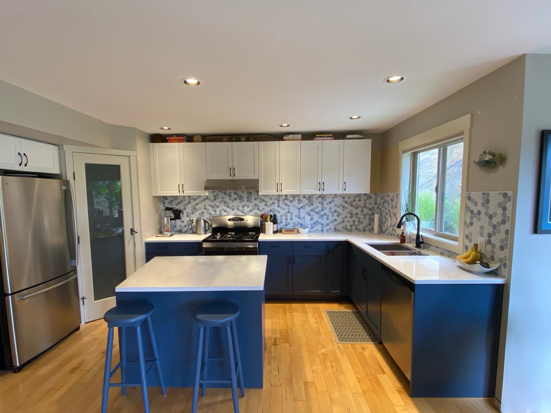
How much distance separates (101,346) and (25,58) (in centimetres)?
242

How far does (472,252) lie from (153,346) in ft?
7.76

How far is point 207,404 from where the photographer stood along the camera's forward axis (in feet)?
6.08

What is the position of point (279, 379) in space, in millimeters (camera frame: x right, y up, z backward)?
(25, -1361, -2108)

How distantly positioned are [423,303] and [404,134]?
205 cm

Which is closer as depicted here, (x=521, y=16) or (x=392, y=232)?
(x=521, y=16)

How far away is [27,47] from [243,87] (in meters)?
1.26

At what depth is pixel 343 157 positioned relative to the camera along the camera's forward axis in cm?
378

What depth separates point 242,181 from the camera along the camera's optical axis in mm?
3751

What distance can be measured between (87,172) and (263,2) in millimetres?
2741

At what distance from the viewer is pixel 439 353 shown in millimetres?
1910

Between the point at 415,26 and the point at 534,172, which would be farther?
the point at 534,172

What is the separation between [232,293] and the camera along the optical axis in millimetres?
1967

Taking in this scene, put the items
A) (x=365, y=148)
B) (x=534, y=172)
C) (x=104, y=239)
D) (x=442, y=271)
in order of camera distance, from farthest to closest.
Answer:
(x=365, y=148) > (x=104, y=239) > (x=442, y=271) > (x=534, y=172)

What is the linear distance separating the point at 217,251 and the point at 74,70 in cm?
229

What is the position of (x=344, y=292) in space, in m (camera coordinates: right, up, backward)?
(0.87, -1.12, -3.53)

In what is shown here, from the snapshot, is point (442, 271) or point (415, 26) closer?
point (415, 26)

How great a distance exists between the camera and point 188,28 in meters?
1.37

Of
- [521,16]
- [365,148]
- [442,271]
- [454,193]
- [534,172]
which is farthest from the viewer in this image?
[365,148]

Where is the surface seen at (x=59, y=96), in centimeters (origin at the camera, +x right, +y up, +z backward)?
(-176, 89, -223)

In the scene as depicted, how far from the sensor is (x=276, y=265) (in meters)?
3.55

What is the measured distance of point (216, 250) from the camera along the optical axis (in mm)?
3467

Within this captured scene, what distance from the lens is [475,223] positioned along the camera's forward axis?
2.09 m
